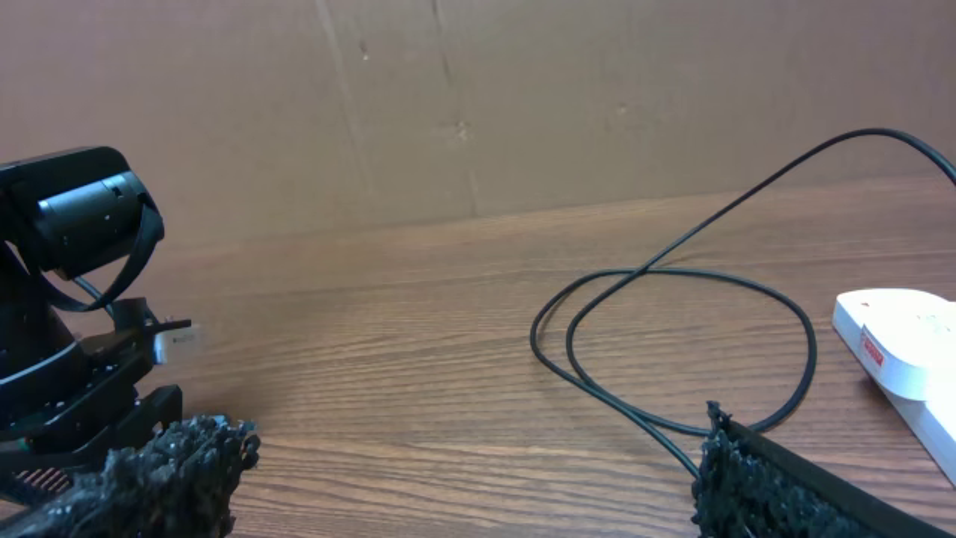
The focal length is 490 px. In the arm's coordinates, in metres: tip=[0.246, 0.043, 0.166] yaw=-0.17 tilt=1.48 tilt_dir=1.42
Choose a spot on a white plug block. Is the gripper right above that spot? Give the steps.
White plug block: pixel (894, 323)
Going straight down, the gripper lands: below the image
Gap right in the image ≈ 0.222 m
Gap up in the image ≈ 0.164 m
Image right, in the arm's axes = (cos(yaw), sin(yaw)) = (cos(-0.17), sin(-0.17)) = (0.986, -0.169)
Image up, in the arm's axes = (-sin(yaw), cos(yaw)) = (0.169, 0.986)
Move = gap right · image right + gap up · image up = 0.222 · (0.986, -0.169) + 0.164 · (0.169, 0.986) = (0.247, 0.124) m
Target = tip + move = (0.246, 0.043) + (0.247, 0.124) = (0.493, 0.167) m
Distance to move = √(0.247² + 0.124²) = 0.276 m
Lined up (within 0.02 m)? 0.276 ≥ 0.02, so no
